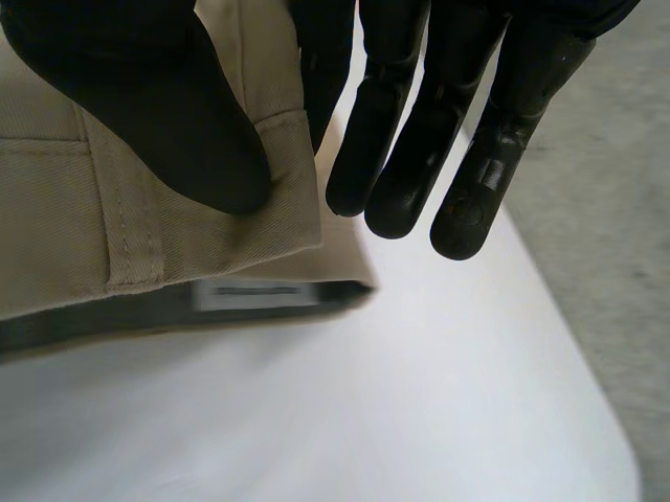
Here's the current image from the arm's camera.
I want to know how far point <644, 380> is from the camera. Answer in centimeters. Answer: The camera is 53.1 centimeters from point <644, 380>.
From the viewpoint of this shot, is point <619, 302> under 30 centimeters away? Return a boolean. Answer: False
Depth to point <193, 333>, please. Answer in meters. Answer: It's about 0.187 meters away.
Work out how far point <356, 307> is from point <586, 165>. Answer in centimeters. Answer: Close to 42.4 centimeters.
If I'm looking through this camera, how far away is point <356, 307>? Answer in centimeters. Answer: That's 26.8 centimeters.
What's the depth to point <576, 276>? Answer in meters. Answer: That's 0.555 meters.
